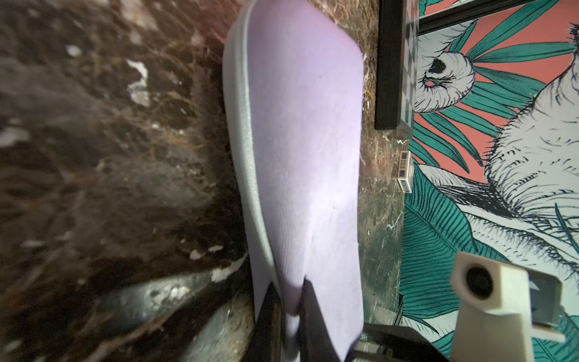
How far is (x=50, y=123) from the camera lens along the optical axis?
5.0 centimetres

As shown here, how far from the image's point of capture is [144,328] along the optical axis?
69 mm

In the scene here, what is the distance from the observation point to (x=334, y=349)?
0.059 m

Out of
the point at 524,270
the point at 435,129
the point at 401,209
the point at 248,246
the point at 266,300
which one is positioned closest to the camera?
the point at 266,300

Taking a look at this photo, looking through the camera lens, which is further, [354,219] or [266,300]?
[354,219]

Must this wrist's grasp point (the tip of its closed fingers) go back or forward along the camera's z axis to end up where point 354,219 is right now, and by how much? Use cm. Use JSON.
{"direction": "forward", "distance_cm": 2.3}

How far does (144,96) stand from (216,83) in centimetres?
2.9

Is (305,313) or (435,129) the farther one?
(435,129)

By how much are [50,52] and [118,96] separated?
1.5 centimetres

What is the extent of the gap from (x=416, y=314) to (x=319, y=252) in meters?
0.680

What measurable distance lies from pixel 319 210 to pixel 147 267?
2.63 inches

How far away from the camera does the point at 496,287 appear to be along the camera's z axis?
5.25 inches

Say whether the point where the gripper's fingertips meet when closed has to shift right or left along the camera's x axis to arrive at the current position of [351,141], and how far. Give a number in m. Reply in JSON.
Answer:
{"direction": "right", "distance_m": 0.035}

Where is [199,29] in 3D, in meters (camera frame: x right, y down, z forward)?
(-0.033, -0.053, 0.078)

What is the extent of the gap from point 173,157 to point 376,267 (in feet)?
1.123

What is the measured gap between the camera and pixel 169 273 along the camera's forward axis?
0.074 m

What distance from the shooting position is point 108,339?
2.40 inches

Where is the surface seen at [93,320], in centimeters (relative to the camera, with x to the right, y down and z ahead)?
(-5.5, 3.9, 5.8)

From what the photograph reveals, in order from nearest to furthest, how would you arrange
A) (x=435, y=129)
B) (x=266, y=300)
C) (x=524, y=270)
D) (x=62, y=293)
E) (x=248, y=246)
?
(x=62, y=293) → (x=266, y=300) → (x=248, y=246) → (x=524, y=270) → (x=435, y=129)

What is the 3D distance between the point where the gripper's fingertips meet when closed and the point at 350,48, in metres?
0.111

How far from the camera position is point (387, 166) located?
13.66 inches

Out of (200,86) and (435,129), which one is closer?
(200,86)

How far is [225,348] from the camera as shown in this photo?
96mm

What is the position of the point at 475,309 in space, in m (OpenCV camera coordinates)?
(0.137, 0.090, 0.146)

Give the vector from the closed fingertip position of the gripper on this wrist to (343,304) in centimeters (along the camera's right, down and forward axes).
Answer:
(3.5, 2.2, 2.6)

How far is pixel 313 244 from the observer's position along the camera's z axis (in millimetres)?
91
